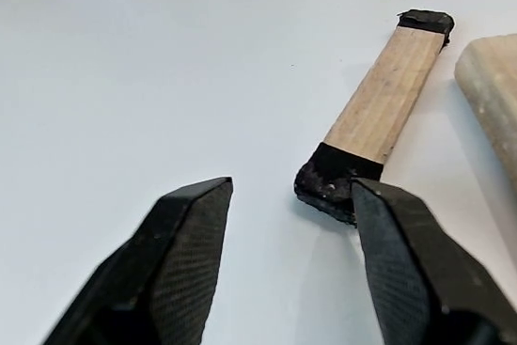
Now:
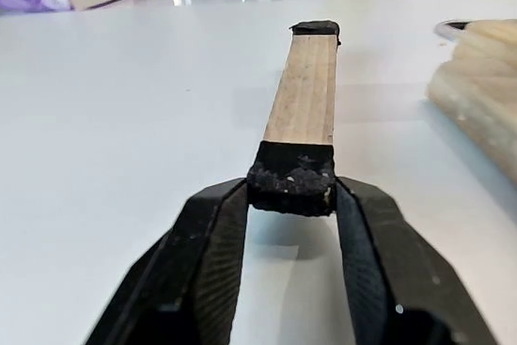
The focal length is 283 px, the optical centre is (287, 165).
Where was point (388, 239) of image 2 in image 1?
on the gripper
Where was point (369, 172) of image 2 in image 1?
out of view
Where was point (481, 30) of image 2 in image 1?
out of view
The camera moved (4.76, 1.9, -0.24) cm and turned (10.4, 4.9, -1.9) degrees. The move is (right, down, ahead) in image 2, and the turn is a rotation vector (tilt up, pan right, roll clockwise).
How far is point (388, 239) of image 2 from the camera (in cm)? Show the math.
Same point in image 1: it moves with the camera, so can't triangulate
Depth ~ 6.2 cm
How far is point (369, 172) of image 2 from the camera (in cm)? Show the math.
Same point in image 1: out of view, so can't triangulate
Depth ~ 12.4 cm
